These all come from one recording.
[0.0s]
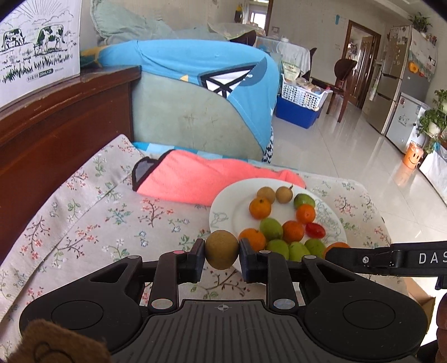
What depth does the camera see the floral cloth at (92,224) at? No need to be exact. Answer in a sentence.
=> It's about 250 millimetres away.
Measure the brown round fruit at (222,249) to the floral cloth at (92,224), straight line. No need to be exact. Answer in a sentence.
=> I'd say 220 millimetres.
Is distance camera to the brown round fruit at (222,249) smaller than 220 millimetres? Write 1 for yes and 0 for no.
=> 1
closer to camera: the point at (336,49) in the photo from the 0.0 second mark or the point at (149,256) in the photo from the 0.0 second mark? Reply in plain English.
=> Should be the point at (149,256) in the photo from the 0.0 second mark.
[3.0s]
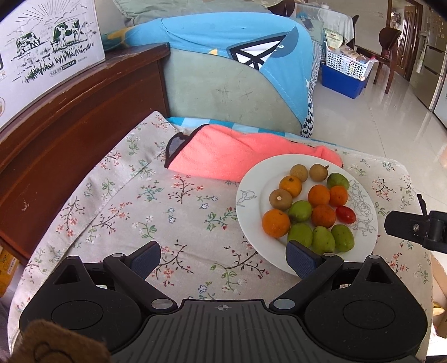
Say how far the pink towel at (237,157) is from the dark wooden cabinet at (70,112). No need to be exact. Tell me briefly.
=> 266 millimetres
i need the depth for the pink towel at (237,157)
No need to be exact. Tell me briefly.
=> Somewhere near 314 millimetres.
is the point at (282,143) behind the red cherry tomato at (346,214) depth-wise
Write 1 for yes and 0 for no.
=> 1
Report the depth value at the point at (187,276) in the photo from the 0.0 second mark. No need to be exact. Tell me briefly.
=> About 100 millimetres.
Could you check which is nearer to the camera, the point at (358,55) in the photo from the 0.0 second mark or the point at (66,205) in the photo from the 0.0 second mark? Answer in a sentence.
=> That would be the point at (66,205) in the photo from the 0.0 second mark.
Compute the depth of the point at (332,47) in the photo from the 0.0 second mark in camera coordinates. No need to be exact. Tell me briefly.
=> Somewhere near 3192 millimetres.
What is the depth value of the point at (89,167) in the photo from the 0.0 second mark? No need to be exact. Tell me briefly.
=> 293 millimetres from the camera.
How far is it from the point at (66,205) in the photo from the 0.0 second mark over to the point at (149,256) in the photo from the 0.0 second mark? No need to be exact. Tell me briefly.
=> Roughly 157 millimetres in a straight line.
